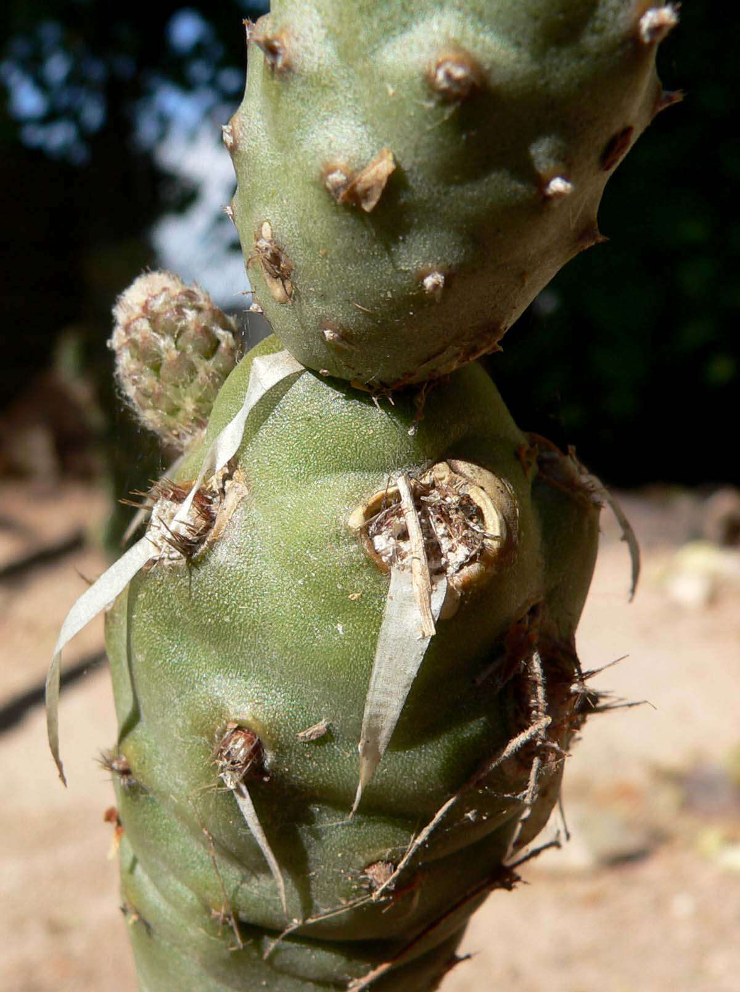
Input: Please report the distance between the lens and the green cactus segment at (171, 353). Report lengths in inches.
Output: 4.9 in
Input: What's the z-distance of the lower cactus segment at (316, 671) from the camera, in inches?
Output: 4.3 in
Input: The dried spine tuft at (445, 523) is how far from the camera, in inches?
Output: 4.3 in
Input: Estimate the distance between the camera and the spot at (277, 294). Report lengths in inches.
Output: 4.2 in
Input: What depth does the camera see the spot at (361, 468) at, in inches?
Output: 4.4 in
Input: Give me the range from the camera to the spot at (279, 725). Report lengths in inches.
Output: 4.4 in
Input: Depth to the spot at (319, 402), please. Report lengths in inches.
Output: 4.4 in
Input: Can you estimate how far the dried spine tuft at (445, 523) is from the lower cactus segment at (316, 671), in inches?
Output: 0.6 in
